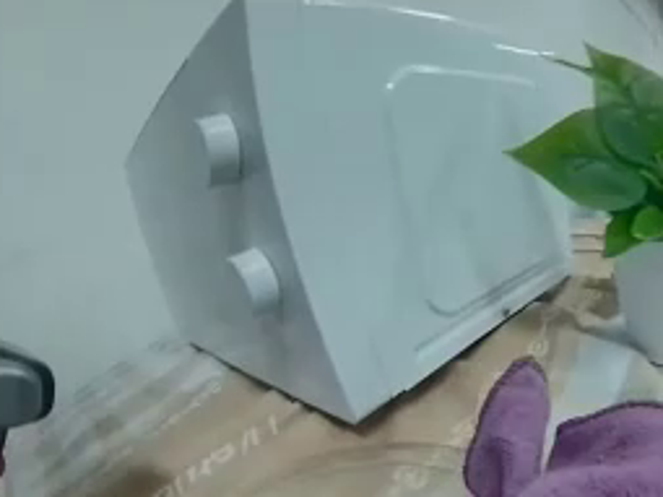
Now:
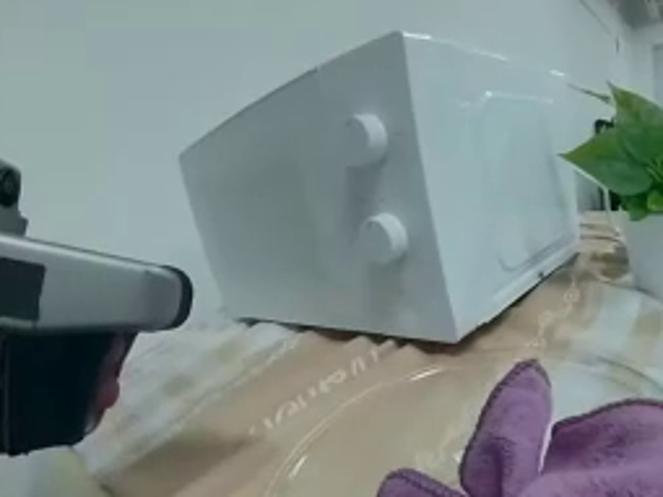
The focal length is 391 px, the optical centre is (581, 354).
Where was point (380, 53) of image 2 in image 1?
[230, 24]
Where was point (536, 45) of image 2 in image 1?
[566, 38]
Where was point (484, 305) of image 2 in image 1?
[401, 369]
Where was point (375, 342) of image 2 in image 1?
[285, 402]
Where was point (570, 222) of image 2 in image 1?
[557, 237]
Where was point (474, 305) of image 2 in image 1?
[382, 372]
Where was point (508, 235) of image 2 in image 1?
[445, 266]
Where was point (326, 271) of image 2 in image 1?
[231, 310]
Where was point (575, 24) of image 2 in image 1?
[609, 18]
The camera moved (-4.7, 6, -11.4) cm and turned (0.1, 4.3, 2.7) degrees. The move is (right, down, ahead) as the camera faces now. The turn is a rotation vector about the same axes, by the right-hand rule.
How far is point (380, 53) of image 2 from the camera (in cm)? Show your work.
In image 1: (230, 24)
Lens distortion: too large to triangulate
Estimated depth ≈ 21.6 cm
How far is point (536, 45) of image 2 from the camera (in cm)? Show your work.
In image 1: (566, 38)
Lens distortion: too large to triangulate
Estimated depth ≈ 198.1 cm
